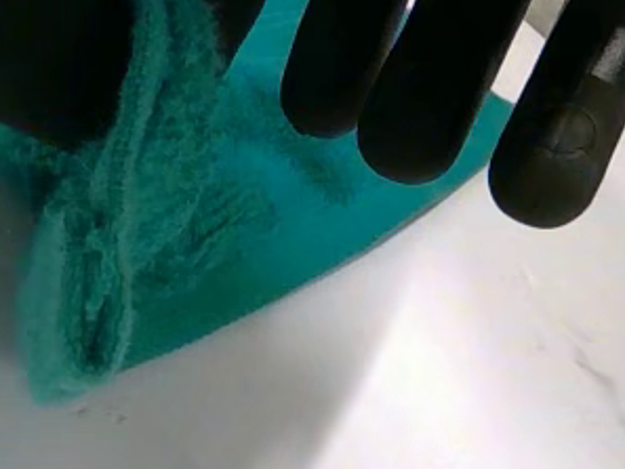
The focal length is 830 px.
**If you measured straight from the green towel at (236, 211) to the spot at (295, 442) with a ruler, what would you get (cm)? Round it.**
6 cm

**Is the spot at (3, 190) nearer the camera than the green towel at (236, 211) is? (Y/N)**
Y

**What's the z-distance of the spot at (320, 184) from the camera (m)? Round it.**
0.25 m

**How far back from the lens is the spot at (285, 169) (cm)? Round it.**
24 cm

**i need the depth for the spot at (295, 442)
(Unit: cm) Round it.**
18 cm

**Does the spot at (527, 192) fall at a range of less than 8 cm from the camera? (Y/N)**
N

